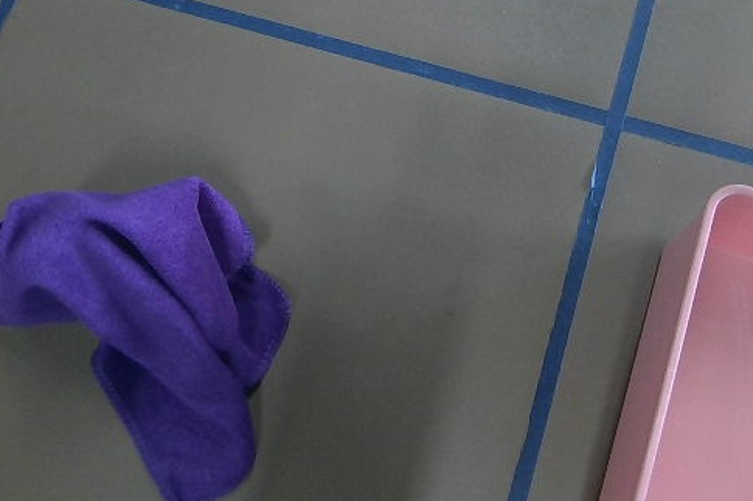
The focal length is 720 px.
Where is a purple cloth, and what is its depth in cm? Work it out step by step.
Pixel: (146, 266)
Edges: (41, 194), (246, 404)
Size in the image = √((246 - 41)² + (404 - 194)²) = 293 px
Actual size ≈ 15.3 cm
Distance from the camera = focal length · actual size / size in the image = 720 · 15.3 / 293 = 37.6 cm
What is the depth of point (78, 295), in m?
0.34
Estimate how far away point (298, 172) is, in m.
0.44
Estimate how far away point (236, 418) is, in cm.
39.2
